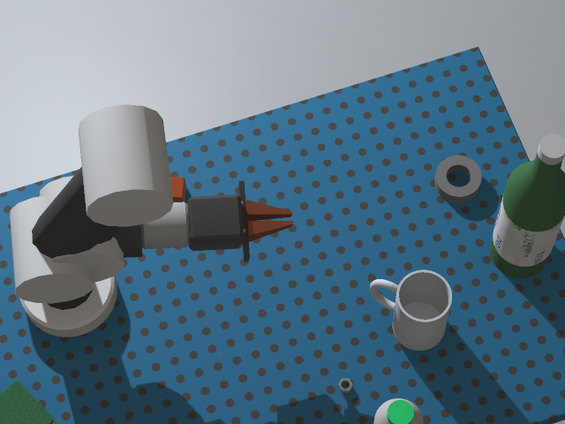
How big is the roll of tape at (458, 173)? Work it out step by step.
True size ≈ 6.3 cm
Endpoints: (453, 202), (462, 156)
Size in pixels = √((462 − 453)² + (202 − 156)²) = 47 px
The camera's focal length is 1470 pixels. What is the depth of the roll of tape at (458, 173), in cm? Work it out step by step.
Depth = focal length × true size ÷ size in pixels = 1470 × 6.3 ÷ 47 = 197.0 cm
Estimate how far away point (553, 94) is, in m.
2.870
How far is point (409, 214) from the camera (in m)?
1.909
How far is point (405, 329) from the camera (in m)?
1.783
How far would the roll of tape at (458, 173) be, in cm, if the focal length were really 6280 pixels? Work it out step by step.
Depth = focal length × true size ÷ size in pixels = 6280 × 6.3 ÷ 47 = 841.8 cm
